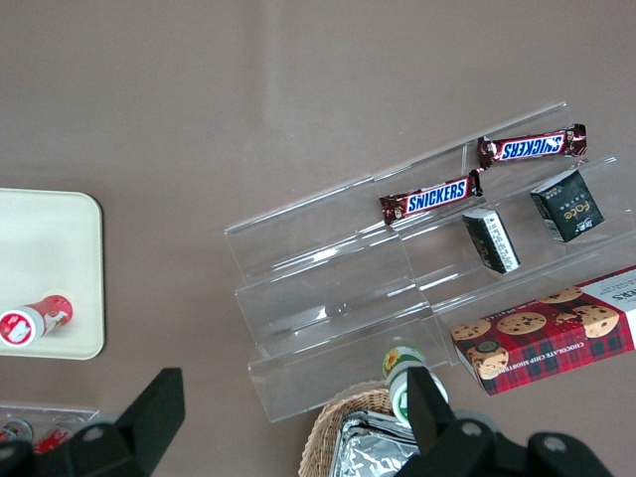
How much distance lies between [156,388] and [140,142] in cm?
52.9

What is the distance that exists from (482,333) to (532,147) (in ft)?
0.840

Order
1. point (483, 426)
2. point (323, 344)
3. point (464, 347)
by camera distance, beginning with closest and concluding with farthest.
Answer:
point (483, 426)
point (464, 347)
point (323, 344)

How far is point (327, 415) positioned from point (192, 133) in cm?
44.5

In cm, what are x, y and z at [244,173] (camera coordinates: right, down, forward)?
(-11.6, -9.1, 57.5)

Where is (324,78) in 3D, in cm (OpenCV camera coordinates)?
(0.0, -22.3, 55.8)

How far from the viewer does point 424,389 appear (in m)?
0.123

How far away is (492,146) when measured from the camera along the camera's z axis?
0.535 metres

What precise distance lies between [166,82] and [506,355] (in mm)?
549

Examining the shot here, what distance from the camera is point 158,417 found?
0.120m

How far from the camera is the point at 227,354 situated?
0.613 metres

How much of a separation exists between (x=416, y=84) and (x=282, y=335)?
40.8 cm

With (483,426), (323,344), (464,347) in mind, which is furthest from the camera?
(323,344)

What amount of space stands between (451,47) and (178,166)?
42.3cm

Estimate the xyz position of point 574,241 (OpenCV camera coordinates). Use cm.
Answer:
(33.7, 0.9, 53.5)

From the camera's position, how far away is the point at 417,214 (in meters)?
0.522

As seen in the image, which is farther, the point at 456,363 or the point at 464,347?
the point at 456,363

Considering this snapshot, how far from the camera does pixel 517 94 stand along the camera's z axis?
1.844 feet

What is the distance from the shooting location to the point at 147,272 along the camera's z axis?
59.4 centimetres

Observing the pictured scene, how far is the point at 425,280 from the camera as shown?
59.7 centimetres

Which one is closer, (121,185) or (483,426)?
(483,426)

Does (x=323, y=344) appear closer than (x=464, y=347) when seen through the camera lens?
No

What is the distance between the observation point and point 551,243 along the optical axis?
578 millimetres
